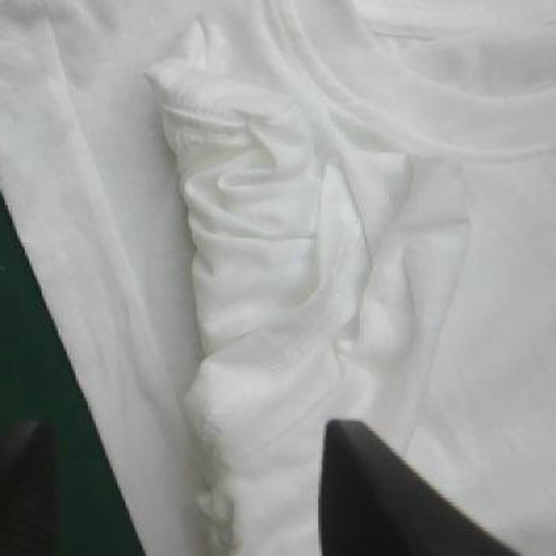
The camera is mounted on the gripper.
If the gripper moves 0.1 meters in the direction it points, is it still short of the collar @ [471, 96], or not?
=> Yes
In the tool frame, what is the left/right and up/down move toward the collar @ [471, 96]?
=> Right: 9.8 centimeters / up: 3.5 centimeters
